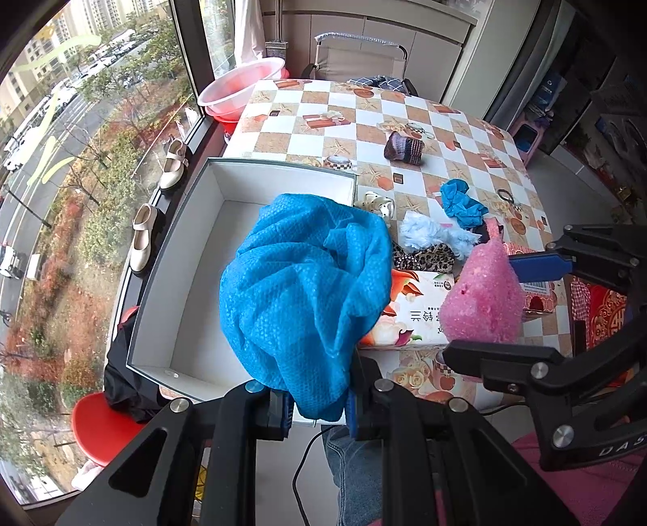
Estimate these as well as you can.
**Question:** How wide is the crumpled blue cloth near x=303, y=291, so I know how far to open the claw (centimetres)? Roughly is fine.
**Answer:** About 5 cm.

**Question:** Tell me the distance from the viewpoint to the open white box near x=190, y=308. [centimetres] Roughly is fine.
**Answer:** About 31 cm.

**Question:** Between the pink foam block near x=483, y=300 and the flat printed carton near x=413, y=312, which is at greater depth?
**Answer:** The flat printed carton.

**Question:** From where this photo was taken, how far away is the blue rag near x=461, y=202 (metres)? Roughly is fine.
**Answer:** About 0.38 m.

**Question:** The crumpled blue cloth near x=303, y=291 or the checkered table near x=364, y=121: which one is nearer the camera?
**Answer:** The crumpled blue cloth.

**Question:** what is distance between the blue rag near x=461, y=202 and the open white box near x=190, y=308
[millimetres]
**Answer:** About 474 mm.

